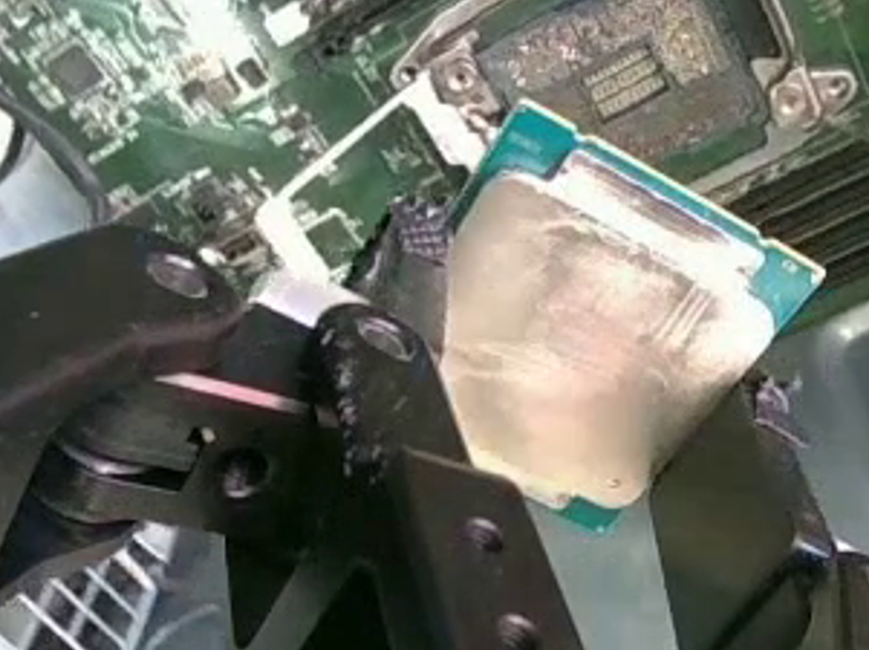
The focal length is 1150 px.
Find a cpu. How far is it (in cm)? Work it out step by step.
Location: (596, 330)
Edge pixels: (449, 249), (714, 403)
Span in pixels = sqrt((714 - 449)^2 + (403 - 249)^2) = 306 px
Physical span ≈ 4.1 cm
Depth = focal length * physical span / span in pixels = 1150 * 4.1 / 306 = 15.4 cm
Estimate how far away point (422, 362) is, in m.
0.114
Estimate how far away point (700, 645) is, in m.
0.133
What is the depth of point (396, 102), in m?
0.293
